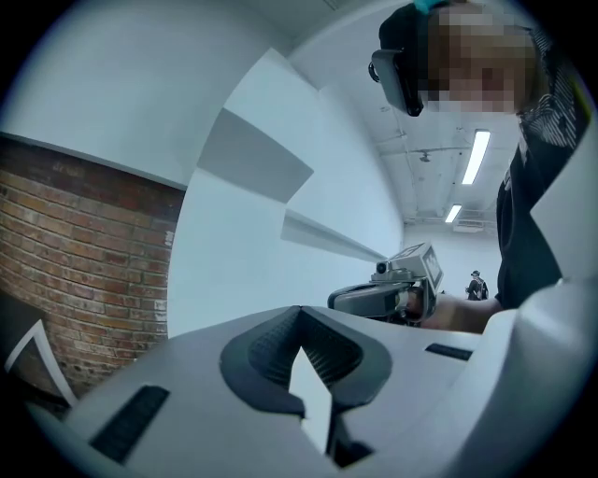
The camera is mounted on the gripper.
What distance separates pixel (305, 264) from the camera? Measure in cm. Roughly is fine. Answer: ~99cm
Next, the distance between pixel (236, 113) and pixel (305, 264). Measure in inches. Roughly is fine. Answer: ~35in
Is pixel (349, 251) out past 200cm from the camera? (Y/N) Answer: N
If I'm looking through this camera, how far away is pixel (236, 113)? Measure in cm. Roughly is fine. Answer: ~29cm
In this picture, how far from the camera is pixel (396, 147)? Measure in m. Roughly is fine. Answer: ~1.60m
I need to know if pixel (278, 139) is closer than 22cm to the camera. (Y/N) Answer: N
